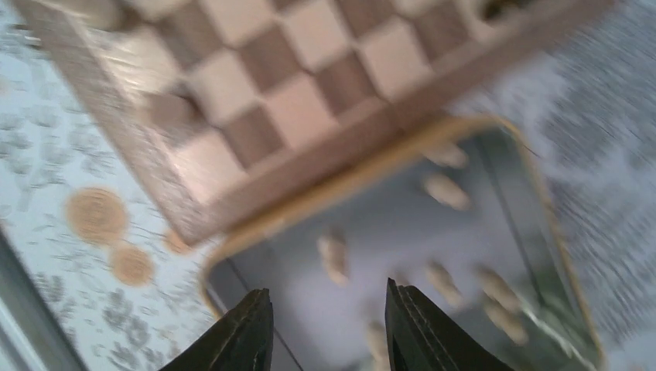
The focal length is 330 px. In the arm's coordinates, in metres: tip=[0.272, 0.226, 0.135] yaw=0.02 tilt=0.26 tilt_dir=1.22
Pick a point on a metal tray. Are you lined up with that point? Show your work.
Metal tray: at (404, 231)
Where the gripper would land: (320, 201)
Offset right in the picture ≈ 0.057 m
Offset up in the picture ≈ -0.023 m
Picture right, in the arm's axes = (cos(yaw), sin(yaw)) = (cos(0.02), sin(0.02)) = (1.000, 0.020)
Picture up, in the arm's axes = (-sin(yaw), cos(yaw)) = (-0.020, 1.000)
Move = offset right * picture right + offset up * picture up = 0.057 * (1.000, 0.020) + (-0.023) * (-0.020, 1.000) = (0.057, -0.022) m
Goal = tip + move = (0.272, 0.226) + (0.057, -0.022) = (0.329, 0.204) m
Length of the move = sqrt(0.057^2 + (-0.022)^2) = 0.061 m
Lined up (within 0.02 m)? 0.061 >= 0.02, so no
